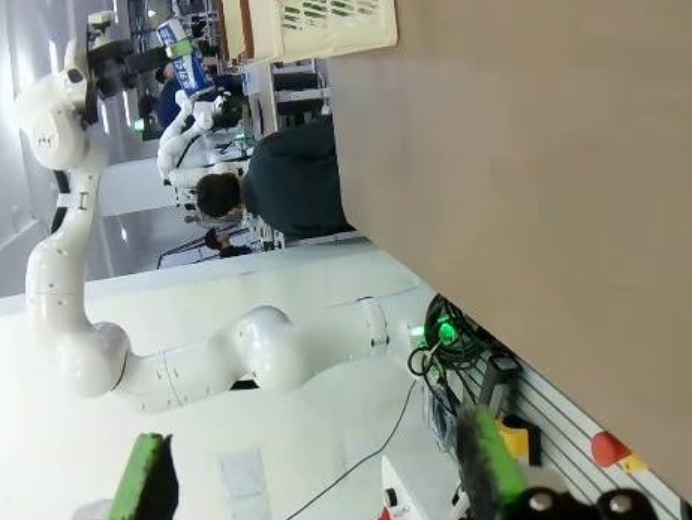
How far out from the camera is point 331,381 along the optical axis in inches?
84.63

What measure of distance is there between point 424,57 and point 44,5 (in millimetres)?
4686

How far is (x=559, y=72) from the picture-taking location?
1.311 feet

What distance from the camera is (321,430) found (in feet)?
7.254

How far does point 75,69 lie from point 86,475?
180.6 centimetres

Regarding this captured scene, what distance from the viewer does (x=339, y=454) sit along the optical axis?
2276mm

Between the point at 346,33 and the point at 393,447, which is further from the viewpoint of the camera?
the point at 393,447

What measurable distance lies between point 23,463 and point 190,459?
737 mm

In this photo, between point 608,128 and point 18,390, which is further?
point 18,390

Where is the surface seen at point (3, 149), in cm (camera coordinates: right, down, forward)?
(-228.0, -76.9, 306.7)

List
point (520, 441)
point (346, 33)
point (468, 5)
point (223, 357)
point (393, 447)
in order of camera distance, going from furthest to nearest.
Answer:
1. point (393, 447)
2. point (223, 357)
3. point (520, 441)
4. point (346, 33)
5. point (468, 5)

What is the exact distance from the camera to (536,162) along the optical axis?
0.461m

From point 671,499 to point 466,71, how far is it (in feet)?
1.698

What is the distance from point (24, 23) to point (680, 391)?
4.598 metres

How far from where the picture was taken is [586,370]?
433 millimetres

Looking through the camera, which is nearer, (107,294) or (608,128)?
(608,128)

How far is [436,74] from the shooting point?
2.012ft

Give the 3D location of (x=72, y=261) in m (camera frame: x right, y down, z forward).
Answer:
(-0.464, -0.001, 0.840)

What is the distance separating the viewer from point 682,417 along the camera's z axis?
1.057ft

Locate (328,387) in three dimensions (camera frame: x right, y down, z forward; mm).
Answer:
(-68, 517, 2155)

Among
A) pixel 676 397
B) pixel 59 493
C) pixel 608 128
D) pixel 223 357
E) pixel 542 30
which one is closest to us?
pixel 676 397

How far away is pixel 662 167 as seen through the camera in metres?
0.315

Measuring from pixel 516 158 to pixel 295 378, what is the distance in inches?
23.29
